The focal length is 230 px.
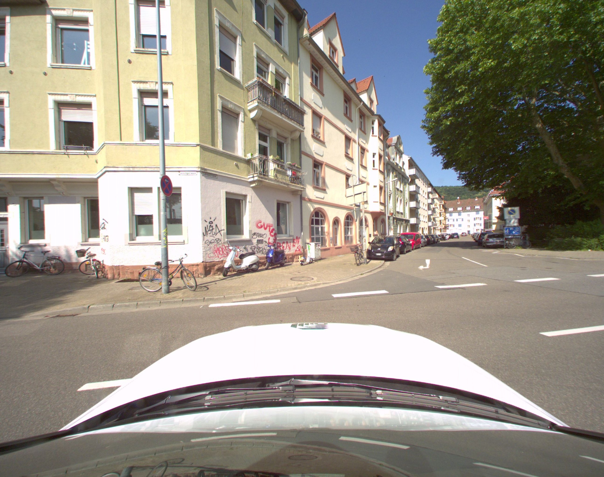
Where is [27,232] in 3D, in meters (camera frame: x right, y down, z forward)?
(-12.37, -0.21, 10.03)

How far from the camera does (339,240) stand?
18.0m

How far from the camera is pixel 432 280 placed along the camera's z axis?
7712mm

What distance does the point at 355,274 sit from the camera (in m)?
9.14

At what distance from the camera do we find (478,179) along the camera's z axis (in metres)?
26.9

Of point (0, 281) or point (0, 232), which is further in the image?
point (0, 232)

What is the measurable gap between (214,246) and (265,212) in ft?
10.7

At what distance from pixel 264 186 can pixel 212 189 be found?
293cm

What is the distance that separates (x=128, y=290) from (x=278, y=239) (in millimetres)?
6742

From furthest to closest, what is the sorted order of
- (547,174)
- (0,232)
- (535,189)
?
1. (535,189)
2. (547,174)
3. (0,232)

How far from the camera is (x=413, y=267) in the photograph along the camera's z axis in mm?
10538

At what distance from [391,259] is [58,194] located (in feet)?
55.3

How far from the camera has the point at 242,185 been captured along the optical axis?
34.0ft

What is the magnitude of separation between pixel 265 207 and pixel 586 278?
39.3ft

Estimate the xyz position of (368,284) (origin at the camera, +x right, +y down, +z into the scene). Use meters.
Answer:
(1.95, 1.47, 7.11)

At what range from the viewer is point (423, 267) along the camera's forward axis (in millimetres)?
10685

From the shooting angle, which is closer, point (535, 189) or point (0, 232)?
point (0, 232)

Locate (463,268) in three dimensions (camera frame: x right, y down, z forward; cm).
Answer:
(686, 136, 988)

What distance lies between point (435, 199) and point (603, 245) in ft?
186

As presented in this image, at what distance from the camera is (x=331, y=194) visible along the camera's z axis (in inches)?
664

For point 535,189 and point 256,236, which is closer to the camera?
point 256,236

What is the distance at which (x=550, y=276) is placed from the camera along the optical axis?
7.57 meters

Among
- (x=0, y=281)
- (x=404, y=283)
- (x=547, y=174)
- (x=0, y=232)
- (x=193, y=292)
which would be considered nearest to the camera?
(x=193, y=292)
